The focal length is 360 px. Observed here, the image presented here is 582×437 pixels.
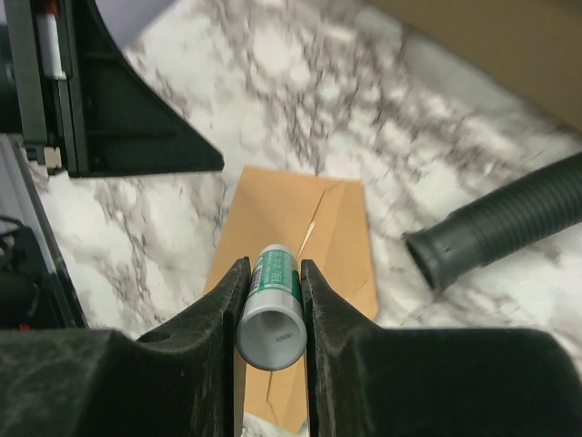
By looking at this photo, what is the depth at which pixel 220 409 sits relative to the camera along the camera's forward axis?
3.19 inches

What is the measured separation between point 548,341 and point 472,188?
0.30 m

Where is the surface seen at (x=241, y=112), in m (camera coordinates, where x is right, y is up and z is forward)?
(-0.059, 0.123, 0.403)

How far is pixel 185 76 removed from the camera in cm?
45.0

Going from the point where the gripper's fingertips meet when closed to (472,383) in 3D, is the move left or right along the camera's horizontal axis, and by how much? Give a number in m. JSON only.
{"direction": "right", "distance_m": 0.021}

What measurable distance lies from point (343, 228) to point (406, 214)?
0.186 ft

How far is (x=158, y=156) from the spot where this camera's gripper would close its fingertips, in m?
0.11

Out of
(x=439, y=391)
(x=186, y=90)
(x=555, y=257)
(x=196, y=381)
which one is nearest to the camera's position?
(x=439, y=391)

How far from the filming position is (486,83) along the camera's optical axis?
321mm

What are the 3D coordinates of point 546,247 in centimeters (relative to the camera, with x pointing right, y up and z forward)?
(19.2, -2.0, 26.8)

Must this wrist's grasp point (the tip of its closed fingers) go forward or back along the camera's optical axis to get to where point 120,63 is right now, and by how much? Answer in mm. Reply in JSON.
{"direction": "forward", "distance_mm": 37}

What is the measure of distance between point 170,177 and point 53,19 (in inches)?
9.58

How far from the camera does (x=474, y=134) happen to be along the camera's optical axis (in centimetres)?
31.2

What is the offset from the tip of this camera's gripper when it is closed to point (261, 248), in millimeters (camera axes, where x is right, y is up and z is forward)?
(-25, -7, 193)

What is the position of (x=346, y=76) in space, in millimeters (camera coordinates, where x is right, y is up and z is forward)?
(56, 151, 372)

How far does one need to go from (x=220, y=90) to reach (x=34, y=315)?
33.5 cm

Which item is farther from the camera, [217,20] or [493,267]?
[217,20]

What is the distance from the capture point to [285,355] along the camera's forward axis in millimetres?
105

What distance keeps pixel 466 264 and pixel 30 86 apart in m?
0.28

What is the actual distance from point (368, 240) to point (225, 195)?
15.7 centimetres

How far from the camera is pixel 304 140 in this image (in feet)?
1.20

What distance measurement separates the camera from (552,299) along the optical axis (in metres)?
0.26

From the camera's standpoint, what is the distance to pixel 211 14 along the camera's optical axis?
1.541ft

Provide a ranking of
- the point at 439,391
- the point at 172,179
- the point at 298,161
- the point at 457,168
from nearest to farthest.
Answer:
the point at 439,391
the point at 457,168
the point at 298,161
the point at 172,179

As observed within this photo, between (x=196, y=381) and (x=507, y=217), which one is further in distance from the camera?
(x=507, y=217)

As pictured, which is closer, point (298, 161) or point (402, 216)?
point (402, 216)

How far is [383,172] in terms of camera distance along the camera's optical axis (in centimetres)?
32.8
